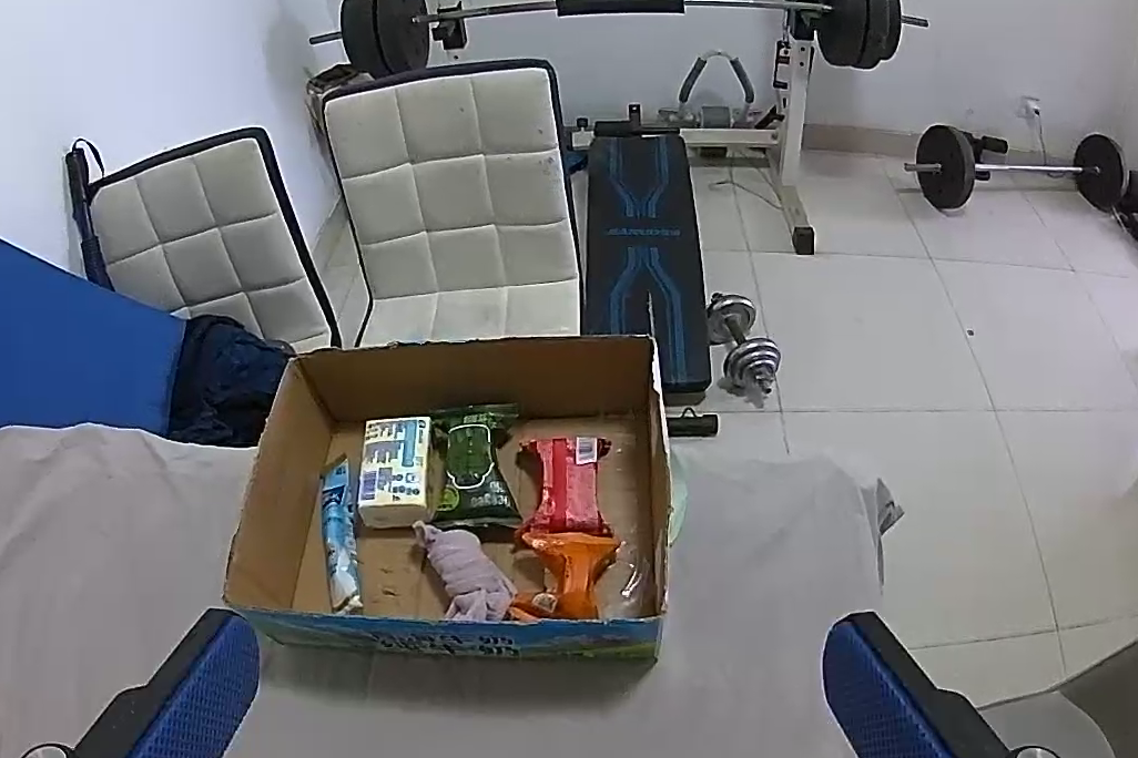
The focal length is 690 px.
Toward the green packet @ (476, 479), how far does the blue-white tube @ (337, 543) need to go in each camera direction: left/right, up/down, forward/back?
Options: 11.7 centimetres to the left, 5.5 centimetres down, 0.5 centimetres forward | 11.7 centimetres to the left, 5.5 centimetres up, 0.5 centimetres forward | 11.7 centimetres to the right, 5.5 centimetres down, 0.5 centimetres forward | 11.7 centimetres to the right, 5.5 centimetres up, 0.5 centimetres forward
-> 11.7 centimetres to the right, 5.5 centimetres up, 0.5 centimetres forward
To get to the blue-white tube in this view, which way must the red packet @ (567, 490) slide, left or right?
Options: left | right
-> left
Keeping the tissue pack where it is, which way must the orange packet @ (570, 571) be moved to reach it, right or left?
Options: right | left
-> left
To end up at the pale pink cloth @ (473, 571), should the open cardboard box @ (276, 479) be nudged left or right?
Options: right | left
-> right
